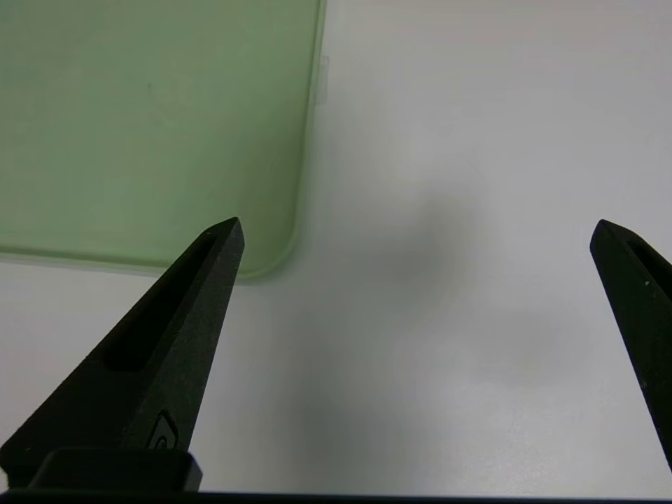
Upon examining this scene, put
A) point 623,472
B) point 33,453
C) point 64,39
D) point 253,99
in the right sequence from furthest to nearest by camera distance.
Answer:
point 64,39 → point 253,99 → point 623,472 → point 33,453

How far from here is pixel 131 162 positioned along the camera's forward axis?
291 mm

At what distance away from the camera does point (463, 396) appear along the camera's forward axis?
0.242 meters

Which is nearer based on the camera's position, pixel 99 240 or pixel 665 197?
pixel 665 197

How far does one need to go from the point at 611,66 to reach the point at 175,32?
0.874 ft

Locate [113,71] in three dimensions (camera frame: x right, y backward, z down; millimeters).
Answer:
(-140, -300, -115)

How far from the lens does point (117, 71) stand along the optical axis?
30.0 centimetres

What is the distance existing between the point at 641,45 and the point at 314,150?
0.200 meters

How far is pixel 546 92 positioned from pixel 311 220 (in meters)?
0.156

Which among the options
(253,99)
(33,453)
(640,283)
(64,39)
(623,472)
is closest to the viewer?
(33,453)

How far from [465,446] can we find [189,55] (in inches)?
11.20

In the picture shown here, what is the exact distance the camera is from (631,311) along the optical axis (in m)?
0.094

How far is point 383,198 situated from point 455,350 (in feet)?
0.312

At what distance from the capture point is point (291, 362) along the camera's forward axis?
0.855 feet

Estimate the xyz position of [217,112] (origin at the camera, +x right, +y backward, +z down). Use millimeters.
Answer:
(-72, -285, -85)

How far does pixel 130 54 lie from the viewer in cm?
30.0

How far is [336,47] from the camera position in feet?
0.915

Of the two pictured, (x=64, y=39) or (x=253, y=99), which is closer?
(x=253, y=99)

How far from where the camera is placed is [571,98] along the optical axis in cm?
25.1

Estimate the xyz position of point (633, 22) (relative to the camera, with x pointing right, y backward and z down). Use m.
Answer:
(0.174, -0.250, -0.135)

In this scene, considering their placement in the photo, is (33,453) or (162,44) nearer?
(33,453)

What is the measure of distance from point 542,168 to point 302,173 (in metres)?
0.139

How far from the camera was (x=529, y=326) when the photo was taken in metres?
0.240
